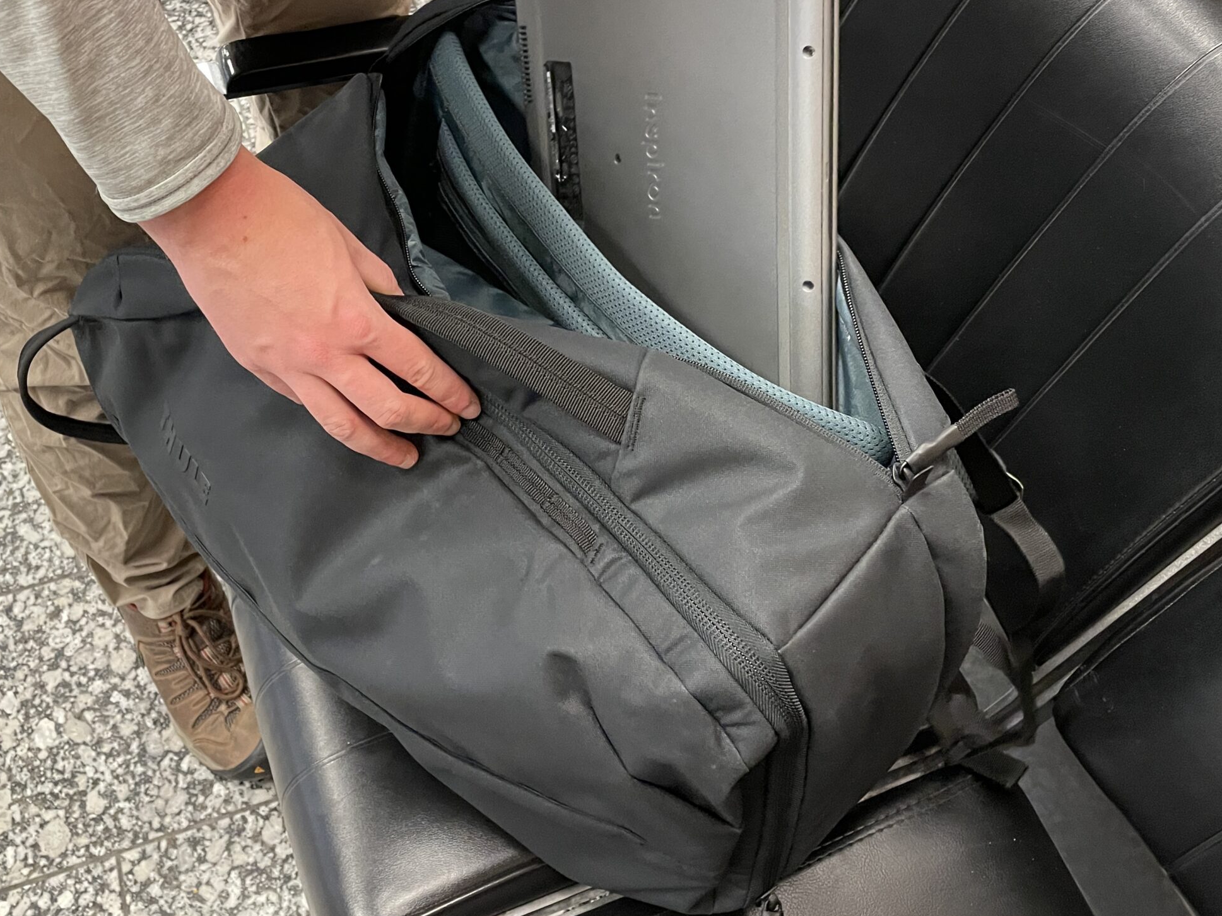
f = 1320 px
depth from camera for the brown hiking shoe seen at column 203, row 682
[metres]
About 1.002 metres.
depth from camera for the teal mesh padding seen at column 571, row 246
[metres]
About 0.672 metres.
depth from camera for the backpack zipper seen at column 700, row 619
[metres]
About 0.535 metres.
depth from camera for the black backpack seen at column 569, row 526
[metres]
About 0.580 metres.
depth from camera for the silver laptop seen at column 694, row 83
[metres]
About 0.602 metres.
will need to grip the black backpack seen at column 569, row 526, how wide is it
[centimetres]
Maybe 28.8 centimetres.
